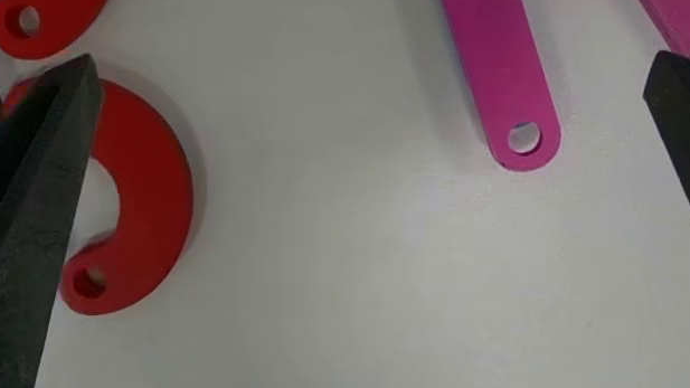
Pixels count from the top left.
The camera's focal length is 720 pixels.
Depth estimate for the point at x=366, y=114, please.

about 20.8 cm

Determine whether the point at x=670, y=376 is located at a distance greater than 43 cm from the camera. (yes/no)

no

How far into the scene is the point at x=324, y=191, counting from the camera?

about 21.5 cm

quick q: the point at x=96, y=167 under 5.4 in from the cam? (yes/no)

no

